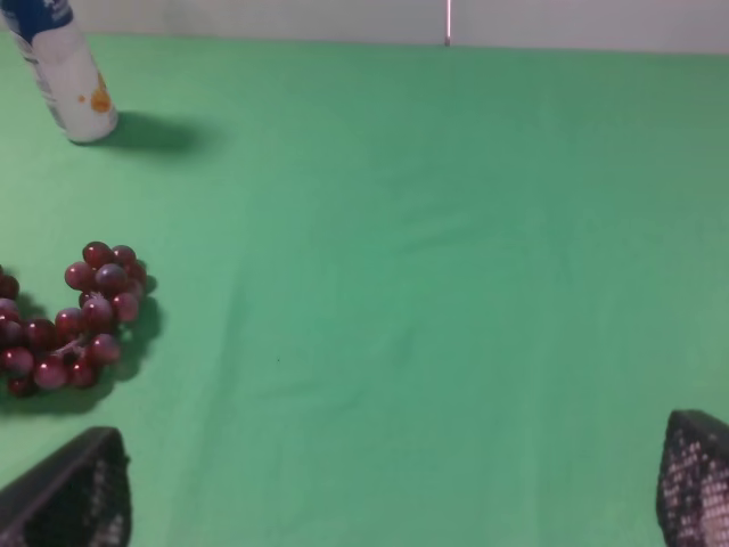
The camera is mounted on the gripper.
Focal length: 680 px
In three-dimensional space, how far apart are the point at (177, 92) and the point at (558, 252), in metres? Answer in JSON. Answer: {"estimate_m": 0.374}
Depth estimate for the point at (362, 121), please. I need it in metres. Answer in JSON. Answer: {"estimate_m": 0.583}
From the camera, how far is the point at (355, 505), in metres? Answer in JSON. Answer: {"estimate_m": 0.358}
What's the camera's distance to the point at (257, 438), in metres? Answer in JSON. Answer: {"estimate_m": 0.388}
How far is the point at (273, 263) from where the picture was taken, in metres? Answer in JSON. Answer: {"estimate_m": 0.478}
Judging from the image, how far is the point at (517, 282) from the point at (362, 121), in metres? Answer in JSON. Answer: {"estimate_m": 0.214}
Estimate the camera's range to the point at (517, 282). I need it in metres. Answer in JSON. Answer: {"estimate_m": 0.452}
In this picture, how far from the camera is the point at (558, 252), in metres? Answer in JSON. Answer: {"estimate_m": 0.468}
